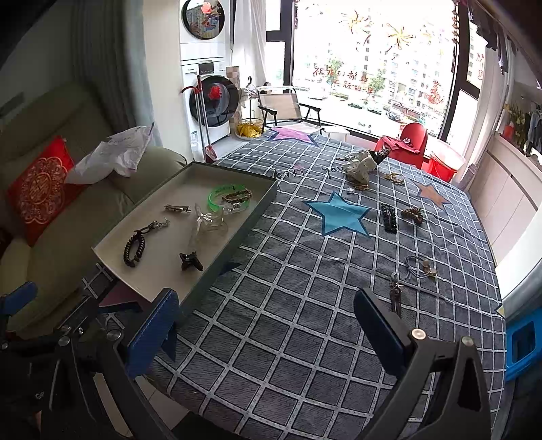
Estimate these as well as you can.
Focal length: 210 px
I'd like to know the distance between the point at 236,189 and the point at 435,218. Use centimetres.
45.2 centimetres
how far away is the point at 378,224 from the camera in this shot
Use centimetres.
34.7 centimetres
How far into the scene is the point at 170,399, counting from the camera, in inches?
6.0 inches
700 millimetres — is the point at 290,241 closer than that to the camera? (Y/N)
Y
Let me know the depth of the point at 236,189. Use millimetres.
395 millimetres
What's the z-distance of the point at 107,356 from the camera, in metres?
0.049 metres
